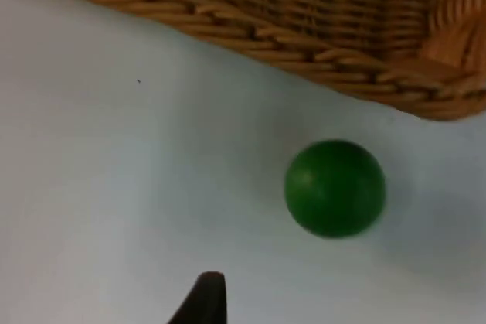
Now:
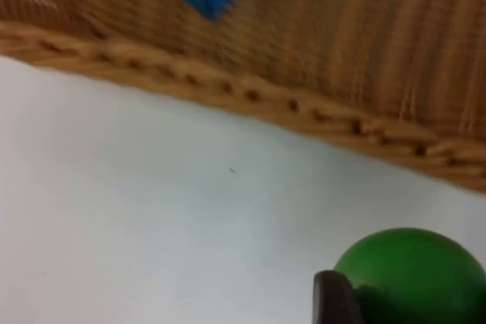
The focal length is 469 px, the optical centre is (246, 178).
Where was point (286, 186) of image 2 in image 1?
[193, 98]
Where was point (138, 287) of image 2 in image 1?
[42, 196]
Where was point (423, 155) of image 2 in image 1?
[311, 61]
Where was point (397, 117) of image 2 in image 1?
[299, 30]
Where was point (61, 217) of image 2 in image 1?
out of view
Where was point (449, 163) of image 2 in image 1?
[334, 70]
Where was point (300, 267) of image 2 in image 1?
[205, 176]
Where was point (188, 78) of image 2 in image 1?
out of view
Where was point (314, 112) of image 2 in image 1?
[211, 15]
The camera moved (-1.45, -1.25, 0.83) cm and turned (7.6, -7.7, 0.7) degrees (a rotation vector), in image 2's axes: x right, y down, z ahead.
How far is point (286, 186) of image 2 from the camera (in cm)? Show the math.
Match in image 1: (193, 98)
Lens distortion: small
With the camera's turn undone = (193, 98) rotated by (-7.6, 7.7, -0.7) degrees = (256, 162)
Disparity in x = 256 - 286 = -30 px
Pixels from centre = 256 - 246 = 10 px
Depth = (focal length * move right - pixels from centre * move ahead) / disparity = (469 * (-1.45) - 10 * 0.83) / (-30) = (-680.05 - 8.3) / (-30) = -688.35 / (-30) = 22.9 cm
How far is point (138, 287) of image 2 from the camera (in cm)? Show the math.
Match in image 1: (42, 196)
Lens distortion: small
With the camera's turn undone = (42, 196) rotated by (-7.6, 7.7, -0.7) degrees = (112, 259)
Disparity in y = 259 - 287 = -28 px
Pixels from centre = 259 - 178 = 81 px
Depth = (focal length * move down - pixels from centre * move ahead) / disparity = (469 * (-1.25) - 81 * 0.83) / (-28) = (-586.25 - 67.23) / (-28) = -653.48 / (-28) = 23.3 cm
